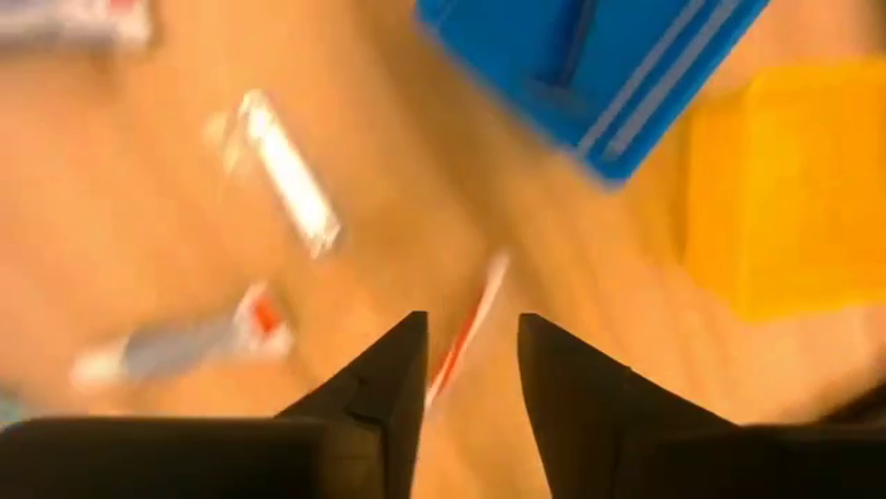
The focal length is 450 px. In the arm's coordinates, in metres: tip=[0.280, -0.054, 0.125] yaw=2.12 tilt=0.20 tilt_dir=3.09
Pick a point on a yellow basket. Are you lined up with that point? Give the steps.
Yellow basket: at (785, 203)
Spot straight below the gripper: (432, 236)
Gap right in the picture ≈ 0.202 m
Gap up in the picture ≈ 0.018 m
Picture right, in the arm's axes = (cos(yaw), sin(yaw)) = (cos(2.12), sin(2.12)) = (-0.522, 0.853)
Picture up, in the arm's axes = (-sin(yaw), cos(yaw)) = (-0.853, -0.522)
Move = gap right × picture right + gap up × picture up = 0.202 × (-0.522, 0.853) + 0.018 × (-0.853, -0.522) = (-0.121, 0.163) m
New position = tip + move = (0.280, -0.054) + (-0.121, 0.163) = (0.159, 0.109) m
Length of the move = √((-0.121)² + 0.163²) = 0.203 m
Lined up (within 0.02 m)? 0.203 ≥ 0.02, so no
